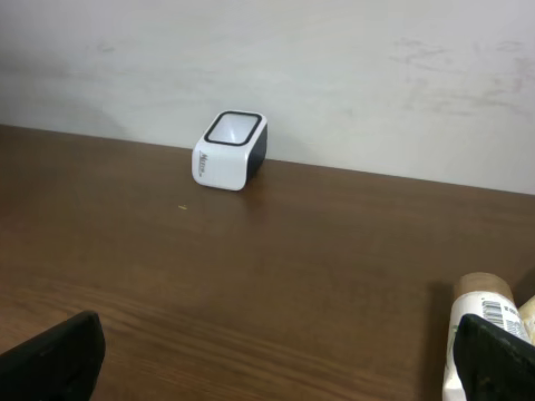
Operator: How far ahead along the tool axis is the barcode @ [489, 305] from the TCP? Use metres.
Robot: 0.149 metres from the fingertips.
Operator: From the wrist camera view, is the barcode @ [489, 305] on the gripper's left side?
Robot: no
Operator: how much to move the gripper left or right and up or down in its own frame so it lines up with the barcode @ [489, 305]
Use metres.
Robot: It's 0.164 metres right and 0.120 metres down in the gripper's frame.
